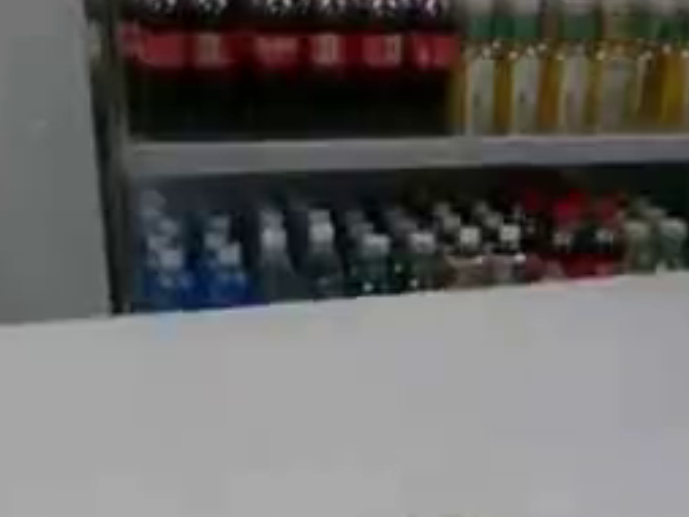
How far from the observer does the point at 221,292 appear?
1286 millimetres

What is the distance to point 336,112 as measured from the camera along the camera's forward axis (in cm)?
129.3

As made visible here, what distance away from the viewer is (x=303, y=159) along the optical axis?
122.9cm

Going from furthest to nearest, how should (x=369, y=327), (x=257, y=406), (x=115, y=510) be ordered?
1. (x=369, y=327)
2. (x=257, y=406)
3. (x=115, y=510)

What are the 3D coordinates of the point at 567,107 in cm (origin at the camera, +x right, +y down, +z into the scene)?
(33.2, -22.3, 133.4)

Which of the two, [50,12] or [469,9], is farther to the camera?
[50,12]

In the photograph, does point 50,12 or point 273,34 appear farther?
point 50,12

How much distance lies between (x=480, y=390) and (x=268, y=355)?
111 mm

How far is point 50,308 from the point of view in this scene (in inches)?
71.79

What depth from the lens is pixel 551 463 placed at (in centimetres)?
36.8

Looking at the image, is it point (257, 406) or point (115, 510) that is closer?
point (115, 510)

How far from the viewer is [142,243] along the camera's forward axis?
1369 mm

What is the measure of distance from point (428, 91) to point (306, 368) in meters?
0.922

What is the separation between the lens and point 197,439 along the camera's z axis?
1.259ft

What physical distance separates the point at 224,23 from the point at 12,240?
2.583ft

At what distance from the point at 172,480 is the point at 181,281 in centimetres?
93.5

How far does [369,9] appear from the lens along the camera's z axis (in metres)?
1.235

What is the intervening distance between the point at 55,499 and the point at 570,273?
3.820 ft

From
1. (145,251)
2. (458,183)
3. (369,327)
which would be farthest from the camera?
(458,183)

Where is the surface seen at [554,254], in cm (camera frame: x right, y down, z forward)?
(32.8, -0.6, 139.1)

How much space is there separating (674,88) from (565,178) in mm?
245

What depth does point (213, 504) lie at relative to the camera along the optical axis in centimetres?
34.0

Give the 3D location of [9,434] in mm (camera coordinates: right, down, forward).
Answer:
(-142, 75, 388)
